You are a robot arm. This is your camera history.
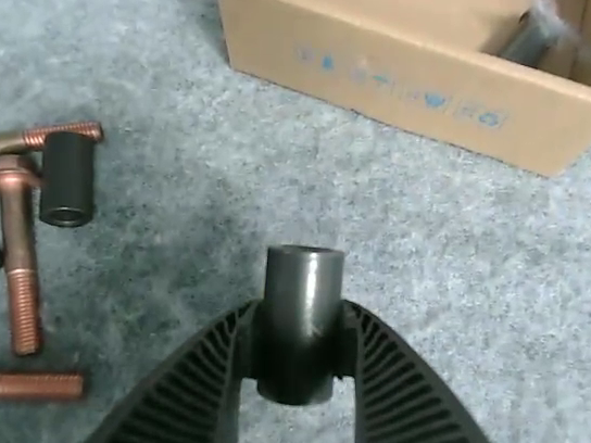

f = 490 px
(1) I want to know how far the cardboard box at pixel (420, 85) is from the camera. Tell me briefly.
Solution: The depth is 18.3 cm.
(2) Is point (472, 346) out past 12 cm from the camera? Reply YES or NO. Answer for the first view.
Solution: YES.
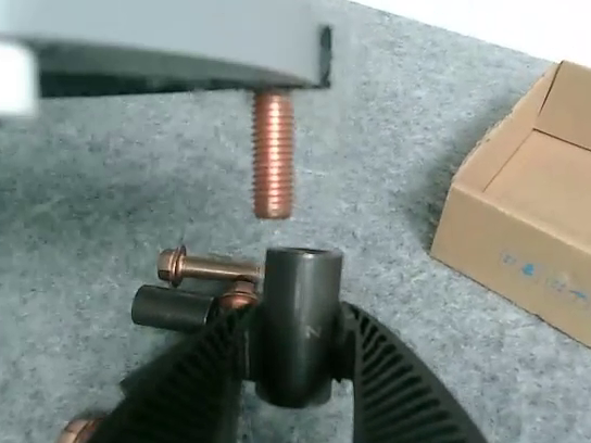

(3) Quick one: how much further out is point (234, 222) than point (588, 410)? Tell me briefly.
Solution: My estimate is 7.3 cm.
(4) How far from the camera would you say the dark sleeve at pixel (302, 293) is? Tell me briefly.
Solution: 11.3 cm from the camera.
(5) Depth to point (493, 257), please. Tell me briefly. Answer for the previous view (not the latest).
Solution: It's about 18.9 cm away.
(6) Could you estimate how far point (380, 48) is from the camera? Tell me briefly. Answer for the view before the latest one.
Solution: Roughly 17.5 cm from the viewpoint.
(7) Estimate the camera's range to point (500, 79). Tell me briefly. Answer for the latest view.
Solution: 38.3 cm.
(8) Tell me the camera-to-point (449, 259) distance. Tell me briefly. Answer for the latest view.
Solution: Maybe 24.1 cm.
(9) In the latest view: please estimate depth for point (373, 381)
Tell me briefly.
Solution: I'd say 9.6 cm.
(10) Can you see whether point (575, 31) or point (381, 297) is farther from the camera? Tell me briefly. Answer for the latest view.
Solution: Farther: point (575, 31)
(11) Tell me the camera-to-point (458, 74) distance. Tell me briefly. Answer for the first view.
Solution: It's roughly 17.1 cm from the lens.
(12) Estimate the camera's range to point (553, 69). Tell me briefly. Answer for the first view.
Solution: The camera is 22.3 cm from point (553, 69).
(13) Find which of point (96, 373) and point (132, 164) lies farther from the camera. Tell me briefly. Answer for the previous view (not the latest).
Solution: Point (132, 164) is deeper.
